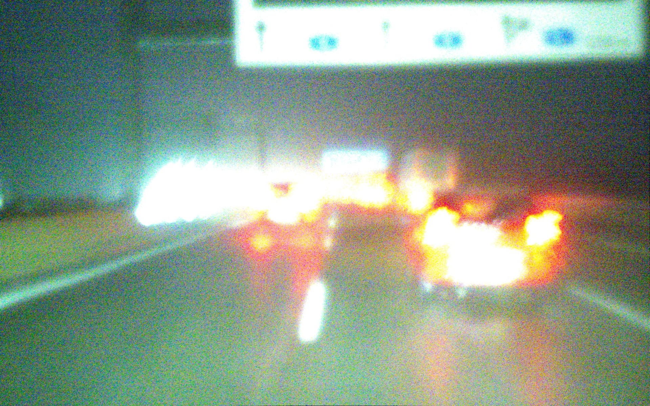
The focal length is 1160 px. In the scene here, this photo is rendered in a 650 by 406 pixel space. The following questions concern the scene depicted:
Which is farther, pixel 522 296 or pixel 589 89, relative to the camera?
pixel 589 89

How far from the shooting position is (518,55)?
36.3 m

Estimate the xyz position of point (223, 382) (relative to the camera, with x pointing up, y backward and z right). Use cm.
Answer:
(-140, -889, -76)

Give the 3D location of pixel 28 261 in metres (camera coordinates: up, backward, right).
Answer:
(-1.02, -18.95, -4.80)

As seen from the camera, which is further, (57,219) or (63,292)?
(57,219)

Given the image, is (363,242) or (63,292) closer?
(63,292)

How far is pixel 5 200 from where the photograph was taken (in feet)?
70.9

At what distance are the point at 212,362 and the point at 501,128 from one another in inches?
1081

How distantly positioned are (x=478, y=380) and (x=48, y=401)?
3.27 m

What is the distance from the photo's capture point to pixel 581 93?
36472 millimetres

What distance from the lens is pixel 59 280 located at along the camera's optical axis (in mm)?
17599

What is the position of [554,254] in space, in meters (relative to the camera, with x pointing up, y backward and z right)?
(-0.61, -12.79, 2.55)

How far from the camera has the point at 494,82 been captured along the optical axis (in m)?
36.4

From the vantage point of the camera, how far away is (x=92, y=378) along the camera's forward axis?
8946mm

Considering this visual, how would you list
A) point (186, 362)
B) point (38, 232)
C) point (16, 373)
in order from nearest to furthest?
point (16, 373), point (186, 362), point (38, 232)

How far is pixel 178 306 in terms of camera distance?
13.9 meters

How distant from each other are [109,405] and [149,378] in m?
1.08

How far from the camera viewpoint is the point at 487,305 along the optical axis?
1274cm

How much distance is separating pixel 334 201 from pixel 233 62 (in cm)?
567

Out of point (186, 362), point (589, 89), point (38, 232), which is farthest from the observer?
point (589, 89)

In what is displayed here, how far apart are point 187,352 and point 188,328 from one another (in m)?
1.65

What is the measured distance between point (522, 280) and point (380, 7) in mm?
24605

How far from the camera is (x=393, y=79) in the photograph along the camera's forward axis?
36.5 metres
